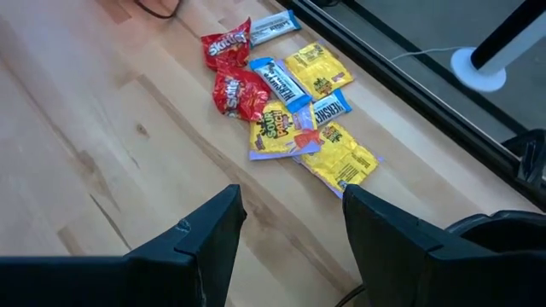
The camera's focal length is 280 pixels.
Between the wooden table at x=102, y=162 and pixel x=486, y=86, the one more in the foreground is the wooden table at x=102, y=162.
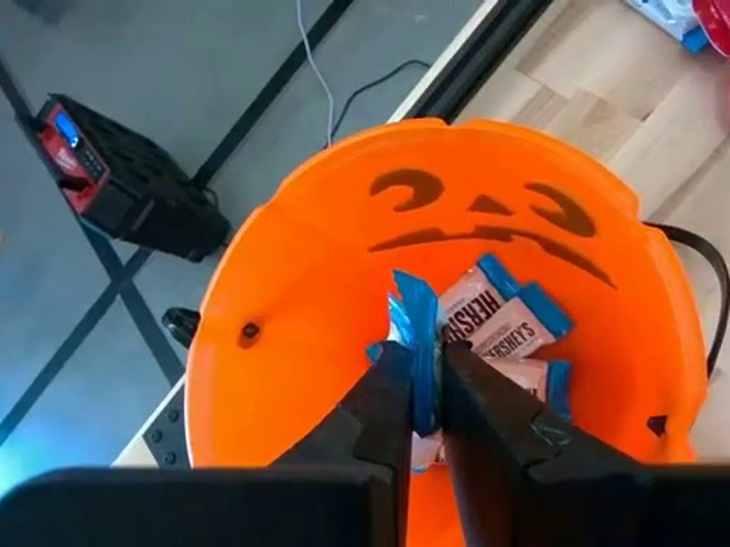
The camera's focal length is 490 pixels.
Between pixel x=654, y=490 and pixel x=595, y=23, the one more in the foreground is pixel x=654, y=490.
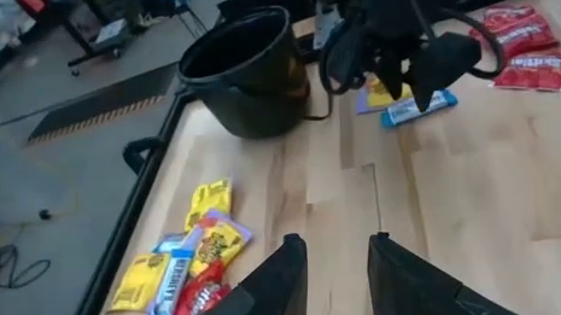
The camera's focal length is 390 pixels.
Between pixel x=57, y=123 and the black bucket at x=246, y=71, the one more in the foreground is the black bucket at x=246, y=71.
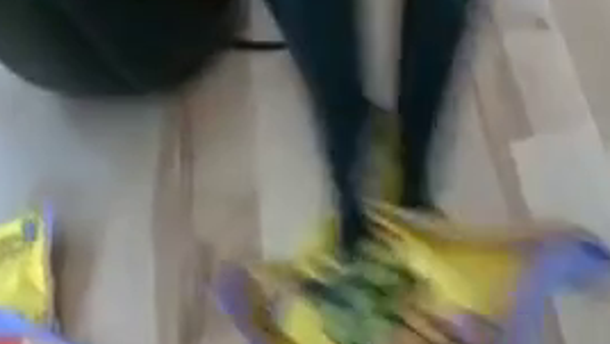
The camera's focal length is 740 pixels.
Between pixel x=208, y=133 and pixel x=374, y=137, the one more in the foreground is pixel x=374, y=137.
